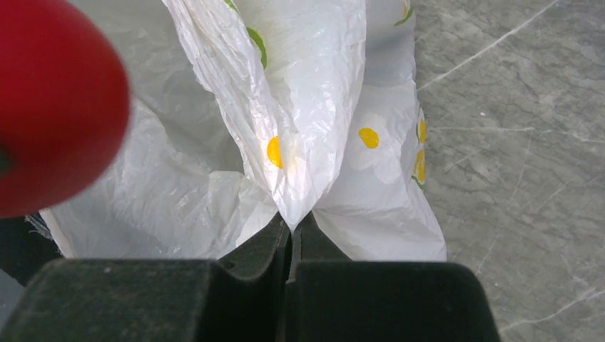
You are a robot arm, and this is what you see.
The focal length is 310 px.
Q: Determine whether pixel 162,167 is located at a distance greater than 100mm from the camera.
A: yes
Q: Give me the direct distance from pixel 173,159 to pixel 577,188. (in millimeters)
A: 350
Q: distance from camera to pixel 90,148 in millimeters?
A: 99
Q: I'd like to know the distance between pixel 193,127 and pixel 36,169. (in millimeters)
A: 193
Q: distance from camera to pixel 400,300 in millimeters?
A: 31
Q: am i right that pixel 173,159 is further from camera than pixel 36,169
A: yes
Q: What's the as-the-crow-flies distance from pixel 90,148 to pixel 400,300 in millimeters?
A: 107
